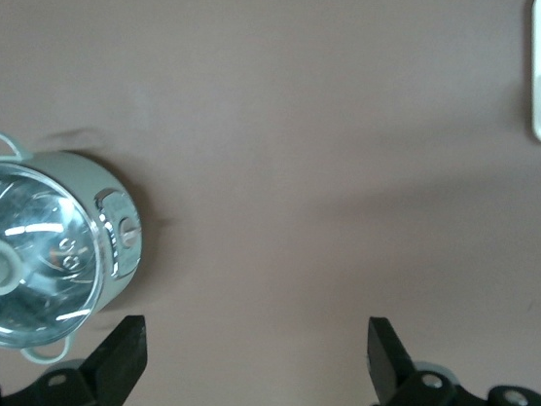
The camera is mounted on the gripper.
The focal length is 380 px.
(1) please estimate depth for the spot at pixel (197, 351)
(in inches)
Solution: 25.0
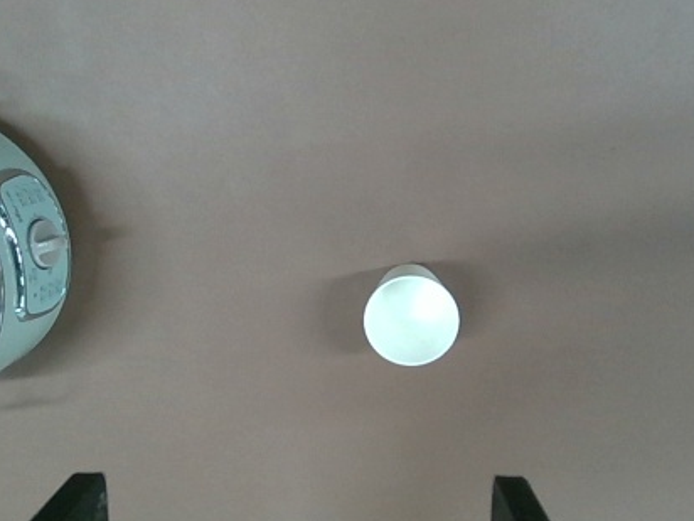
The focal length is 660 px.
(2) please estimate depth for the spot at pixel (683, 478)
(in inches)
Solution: 25.5
